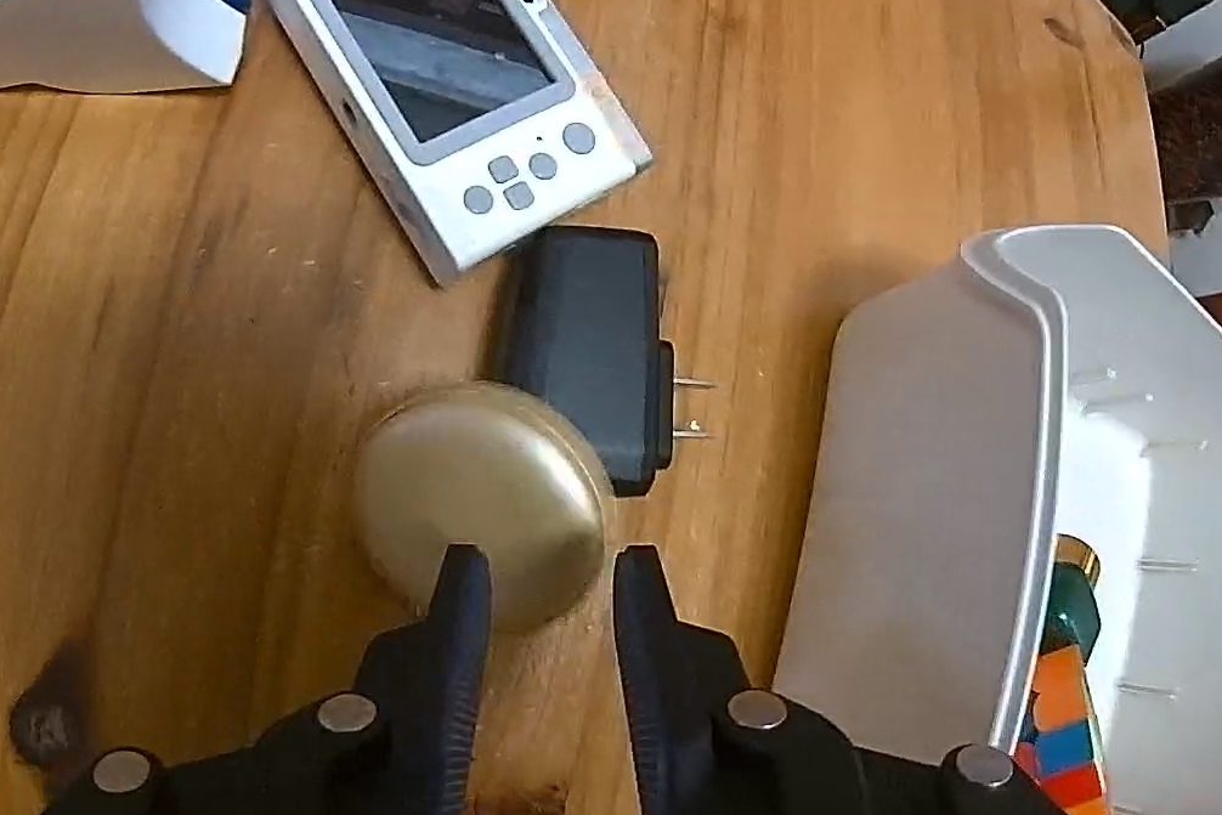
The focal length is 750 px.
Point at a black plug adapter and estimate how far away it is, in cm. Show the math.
Pixel: (582, 341)
Edges: (494, 358), (673, 362)
Apparent span = sqrt((673 - 494)^2 + (362 - 358)^2) = 179 px
Actual span: about 3.9 cm
Distance from the camera = focal length * actual span / apparent span = 750 * 3.9 / 179 = 16.3 cm
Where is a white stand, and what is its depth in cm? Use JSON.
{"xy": [83, 1], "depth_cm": 10.7}
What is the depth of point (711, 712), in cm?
8.0
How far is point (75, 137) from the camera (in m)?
0.145
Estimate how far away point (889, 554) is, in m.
0.158
